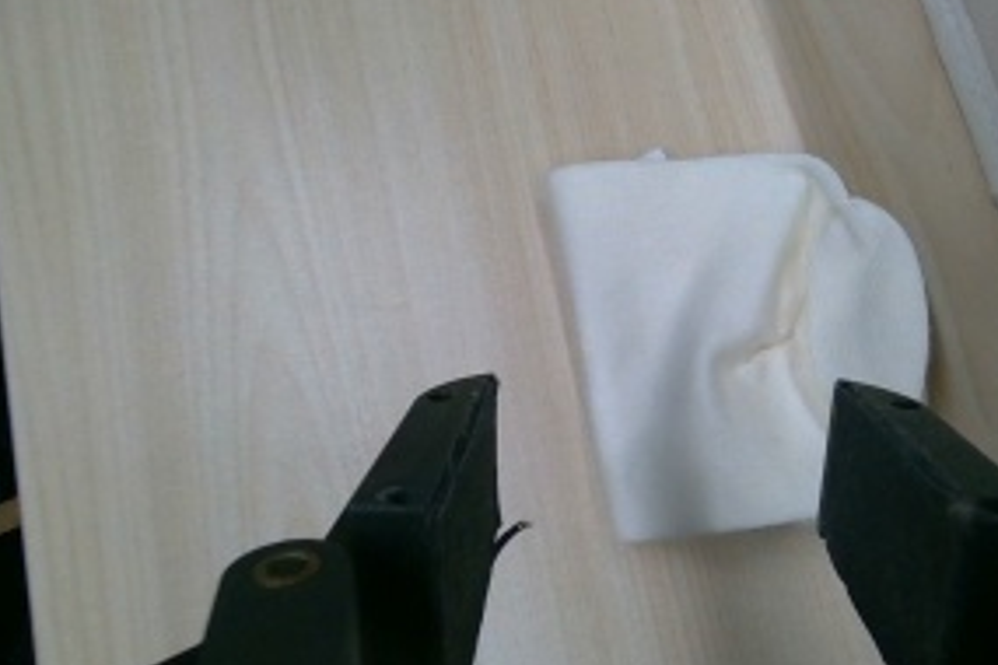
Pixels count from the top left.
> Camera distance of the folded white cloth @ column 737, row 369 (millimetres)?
177
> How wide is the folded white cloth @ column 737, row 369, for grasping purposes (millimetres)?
79
